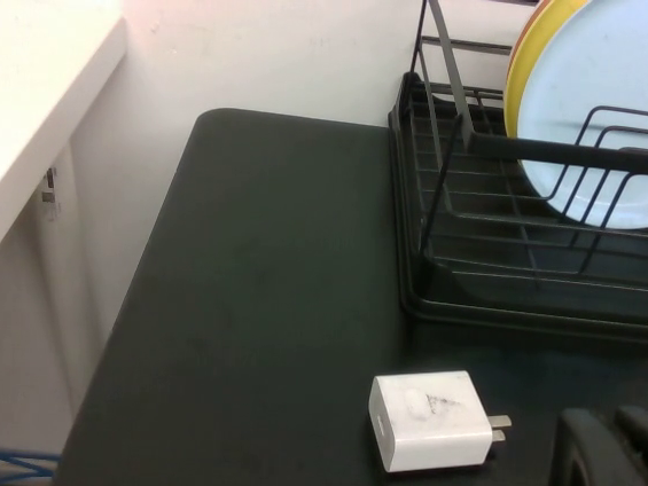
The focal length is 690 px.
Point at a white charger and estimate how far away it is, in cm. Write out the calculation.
Position in the image: (430, 421)
Edge pixels: (372, 425), (486, 415)
Size in pixels = √((486 - 372)² + (425 - 415)²) = 114 px
Real size ≈ 6.1 cm
Depth = focal length · real size / size in pixels = 690 · 6.1 / 114 = 36.9 cm
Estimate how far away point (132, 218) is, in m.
0.77
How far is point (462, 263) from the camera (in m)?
0.47
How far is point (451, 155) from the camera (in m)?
0.43
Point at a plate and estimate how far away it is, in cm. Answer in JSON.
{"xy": [617, 114], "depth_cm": 50.5}
